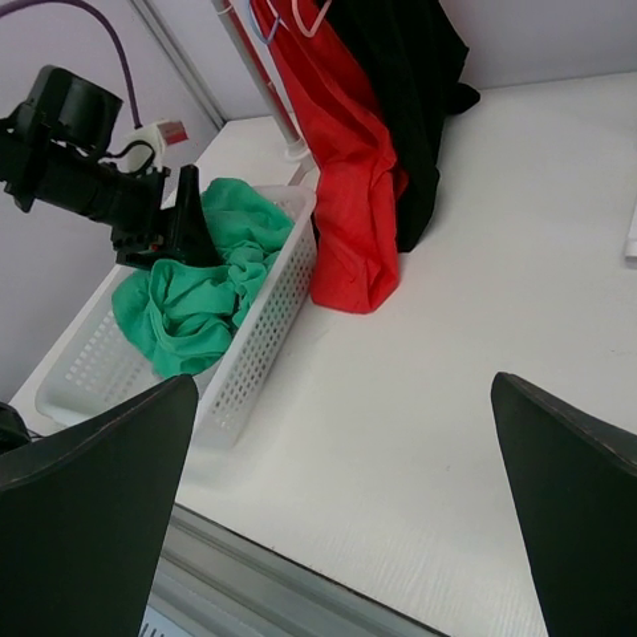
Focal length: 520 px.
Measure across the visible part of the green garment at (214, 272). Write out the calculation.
Real size ≈ 25.4 cm
Endpoints: (142, 352), (274, 206)
Size in the image = √((274 - 142)² + (352 - 206)²) = 197 px
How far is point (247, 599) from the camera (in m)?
0.463
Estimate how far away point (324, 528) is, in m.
0.475
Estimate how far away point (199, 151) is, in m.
1.115
